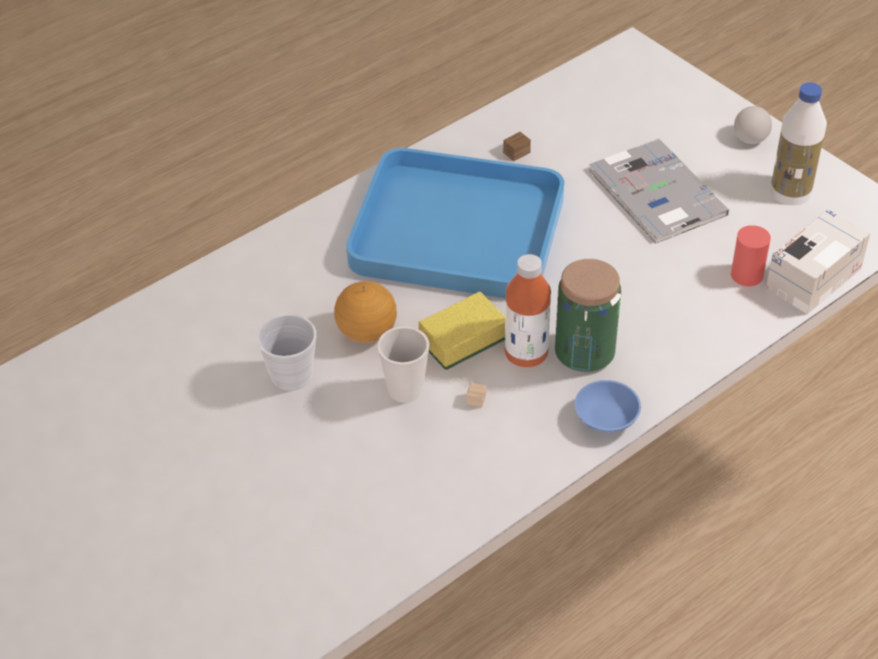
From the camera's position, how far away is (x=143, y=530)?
185.7 centimetres

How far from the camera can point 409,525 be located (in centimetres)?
185.6

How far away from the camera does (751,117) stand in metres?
2.295

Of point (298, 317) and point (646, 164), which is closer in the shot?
point (298, 317)

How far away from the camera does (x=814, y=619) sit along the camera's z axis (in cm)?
246.0

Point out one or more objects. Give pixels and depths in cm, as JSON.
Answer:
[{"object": "block", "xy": [476, 395], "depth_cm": 197.0}, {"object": "cylinder", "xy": [750, 255], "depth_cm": 208.4}]

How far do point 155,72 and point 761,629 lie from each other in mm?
1872

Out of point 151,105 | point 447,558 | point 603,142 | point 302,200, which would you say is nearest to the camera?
point 447,558

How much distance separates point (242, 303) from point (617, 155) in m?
0.611

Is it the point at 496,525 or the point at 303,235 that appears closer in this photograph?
the point at 496,525

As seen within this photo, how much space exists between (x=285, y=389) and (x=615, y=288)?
446 millimetres

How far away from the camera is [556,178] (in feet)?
7.373

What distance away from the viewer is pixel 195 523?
186.3 centimetres

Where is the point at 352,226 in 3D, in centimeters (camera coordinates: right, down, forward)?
(-12.2, -14.5, 217.7)

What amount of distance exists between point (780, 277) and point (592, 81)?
0.531m

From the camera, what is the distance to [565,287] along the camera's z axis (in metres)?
1.936

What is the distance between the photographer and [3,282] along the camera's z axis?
3.018 meters

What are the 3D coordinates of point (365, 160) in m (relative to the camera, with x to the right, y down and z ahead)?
(-0.155, -0.358, 3.256)
